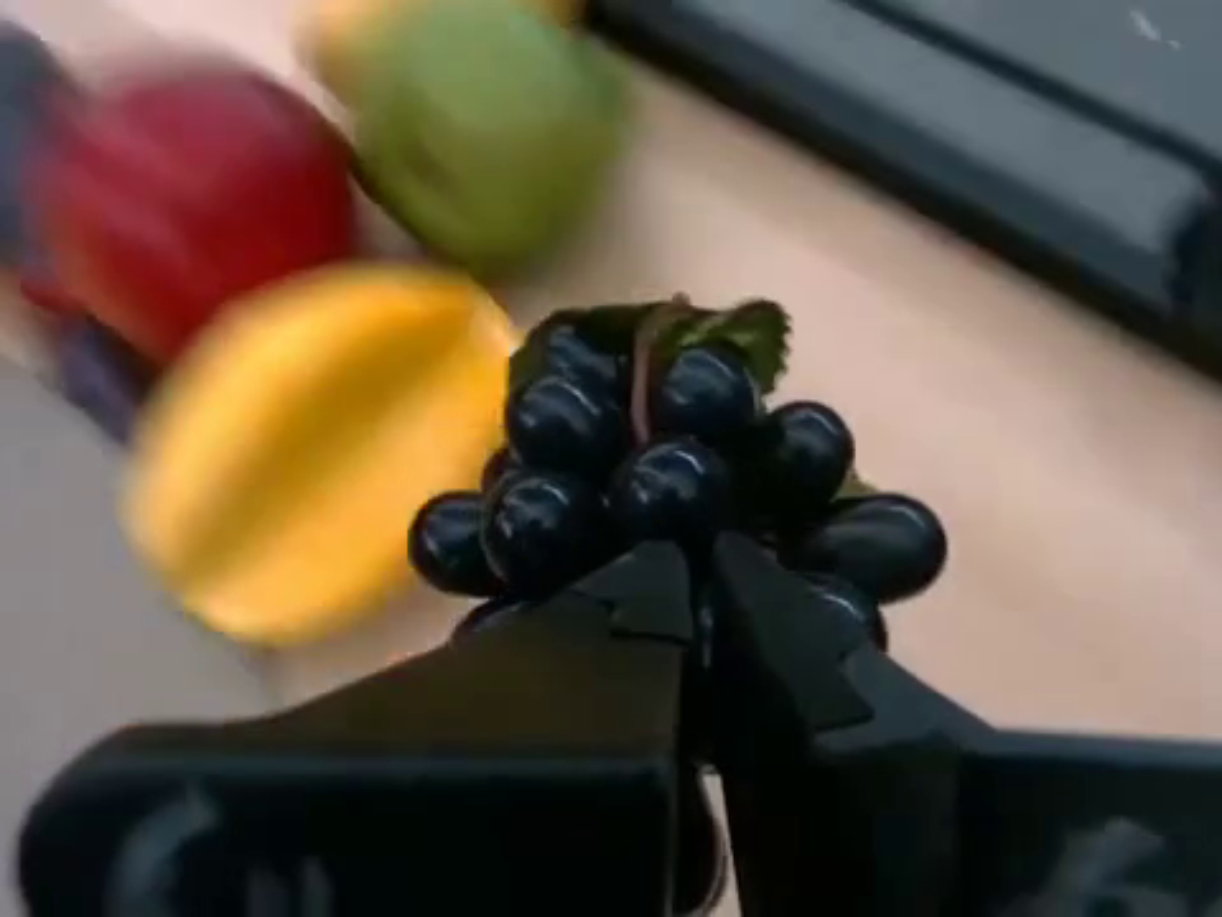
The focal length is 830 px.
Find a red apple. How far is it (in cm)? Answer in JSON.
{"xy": [192, 192], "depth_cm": 18.6}
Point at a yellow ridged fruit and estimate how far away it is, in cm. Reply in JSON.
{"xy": [322, 419], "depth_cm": 16.7}
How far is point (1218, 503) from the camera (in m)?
0.22
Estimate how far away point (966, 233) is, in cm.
26.1
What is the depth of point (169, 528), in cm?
15.8
